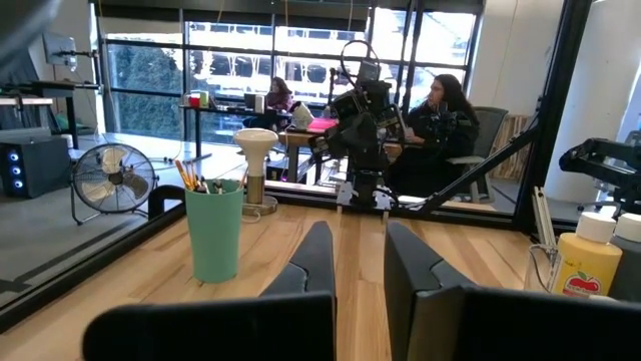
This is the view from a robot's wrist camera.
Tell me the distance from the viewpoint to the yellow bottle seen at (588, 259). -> It's roughly 12.1 in from the lens.
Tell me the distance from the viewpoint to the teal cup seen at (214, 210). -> It's roughly 16.4 in from the lens.
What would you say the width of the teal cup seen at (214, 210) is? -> 2.6 in, roughly.
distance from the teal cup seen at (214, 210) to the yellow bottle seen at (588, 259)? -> 16.1 in
